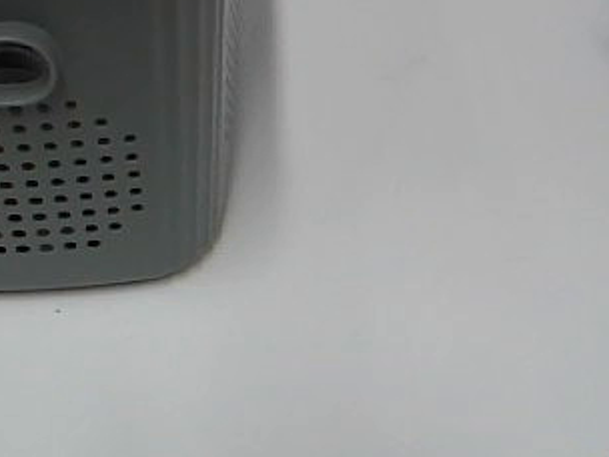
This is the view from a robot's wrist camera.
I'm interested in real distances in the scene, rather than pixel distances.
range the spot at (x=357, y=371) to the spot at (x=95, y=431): 10.8 cm
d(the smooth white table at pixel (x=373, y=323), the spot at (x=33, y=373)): 14.3 cm
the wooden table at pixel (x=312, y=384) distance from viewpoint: not in this picture
